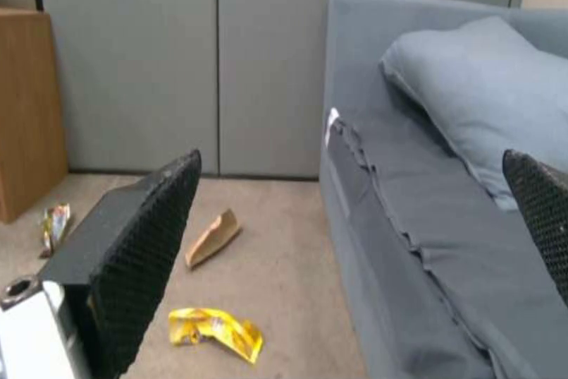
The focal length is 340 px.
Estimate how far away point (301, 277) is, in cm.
90.6
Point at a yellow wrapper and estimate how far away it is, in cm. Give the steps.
Pixel: (192, 326)
Edge pixels: (168, 320), (262, 343)
Size in pixels = √((262 − 168)² + (343 − 320)²) = 97 px
Physical size ≈ 19.4 cm
Distance from the camera = focal length × physical size / size in pixels = 340 × 19.4 / 97 = 68.0 cm
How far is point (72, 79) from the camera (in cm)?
117.9
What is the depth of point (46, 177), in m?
1.111
